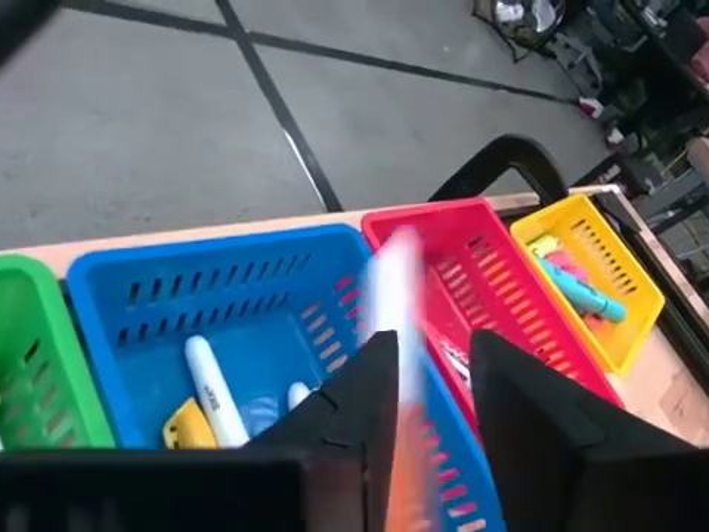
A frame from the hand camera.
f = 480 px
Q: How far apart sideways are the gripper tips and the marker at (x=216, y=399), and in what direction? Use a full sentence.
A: The side-to-side move that centers the gripper on the marker at (x=216, y=399) is 3.1 inches to the left.
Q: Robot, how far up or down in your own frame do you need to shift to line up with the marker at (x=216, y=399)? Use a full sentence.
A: Relative to where the jaws point in the wrist view, the marker at (x=216, y=399) is 2.1 inches down.
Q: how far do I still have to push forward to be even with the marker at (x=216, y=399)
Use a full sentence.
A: The along-axis distance from the fingertips to the marker at (x=216, y=399) works out to 2.2 inches.
